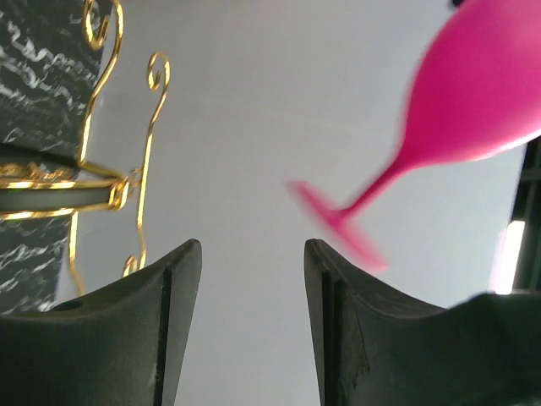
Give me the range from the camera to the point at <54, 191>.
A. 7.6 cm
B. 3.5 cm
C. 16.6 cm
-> C
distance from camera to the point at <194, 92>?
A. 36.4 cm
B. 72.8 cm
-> B
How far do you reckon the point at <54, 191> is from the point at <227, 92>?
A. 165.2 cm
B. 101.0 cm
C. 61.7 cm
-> C
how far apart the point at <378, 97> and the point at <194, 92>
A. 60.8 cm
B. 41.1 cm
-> B
